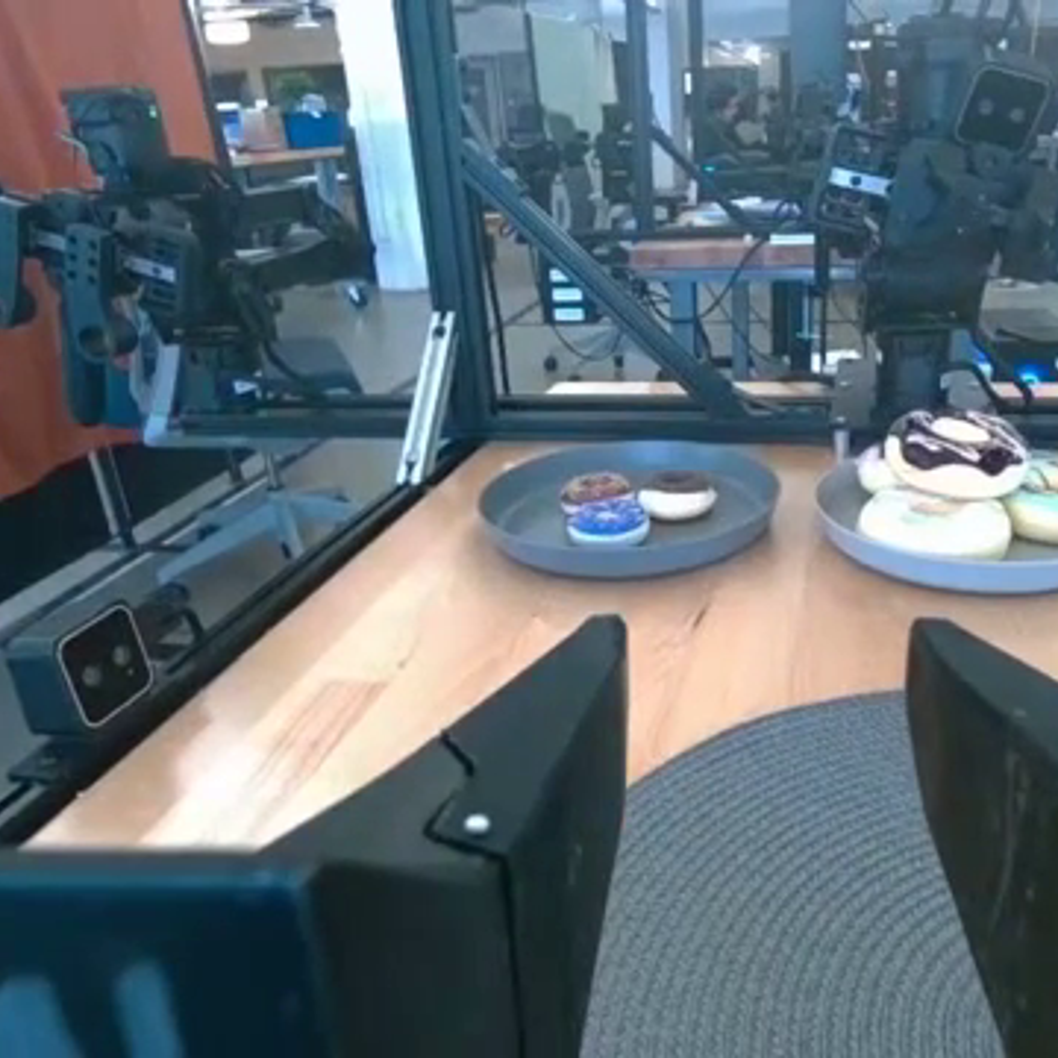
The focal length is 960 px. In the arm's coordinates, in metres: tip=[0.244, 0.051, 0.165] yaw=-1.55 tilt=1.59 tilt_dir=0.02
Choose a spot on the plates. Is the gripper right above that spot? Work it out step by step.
Plates: pixel (715, 542)
Spot straight below the gripper: below the picture
Error right in the picture ≈ 0.011 m
Error up in the picture ≈ 0.409 m
Picture right, in the arm's axes = (cos(yaw), sin(yaw)) = (cos(-1.55), sin(-1.55)) = (0.021, -1.000)
Picture up, in the arm's axes = (-sin(yaw), cos(yaw)) = (1.000, 0.021)
Move = error right · picture right + error up · picture up = 0.011 · (0.021, -1.000) + 0.409 · (1.000, 0.021) = (0.409, -0.002) m
New position = tip + move = (0.244, 0.051) + (0.409, -0.002) = (0.653, 0.049) m
Distance to move = √(0.409² + (-0.002)²) = 0.409 m
Lined up (within 0.02 m)? 0.409 ≥ 0.02, so no
